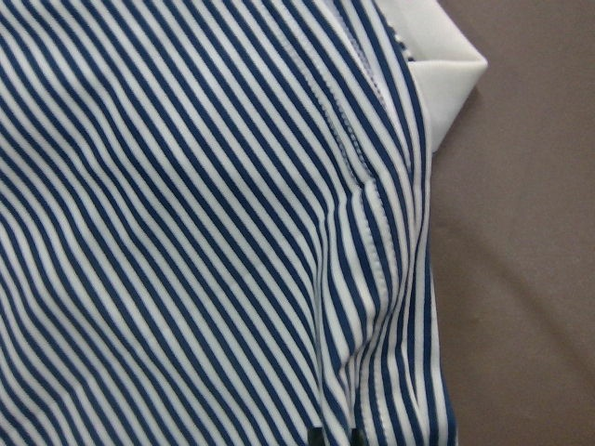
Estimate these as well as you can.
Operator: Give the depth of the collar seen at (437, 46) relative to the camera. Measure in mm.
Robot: 155 millimeters
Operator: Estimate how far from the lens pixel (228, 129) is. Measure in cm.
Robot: 16.0 centimeters
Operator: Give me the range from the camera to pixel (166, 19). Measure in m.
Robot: 0.164 meters
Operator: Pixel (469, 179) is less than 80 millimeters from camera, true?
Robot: no
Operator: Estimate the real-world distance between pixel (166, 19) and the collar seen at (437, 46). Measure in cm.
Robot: 10.2 centimeters
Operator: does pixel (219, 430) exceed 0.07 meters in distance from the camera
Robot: yes
